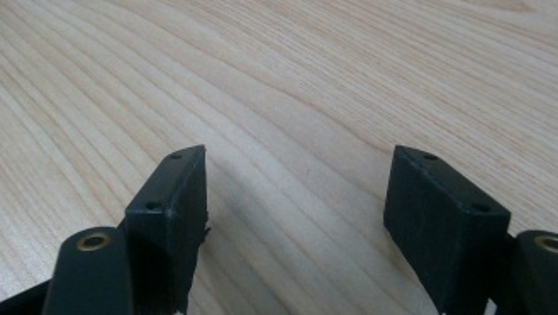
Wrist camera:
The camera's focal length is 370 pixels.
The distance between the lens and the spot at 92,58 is 14.7 cm.
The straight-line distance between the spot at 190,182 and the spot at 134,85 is 7.6 cm.
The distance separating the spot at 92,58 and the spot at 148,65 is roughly 2.5 cm.
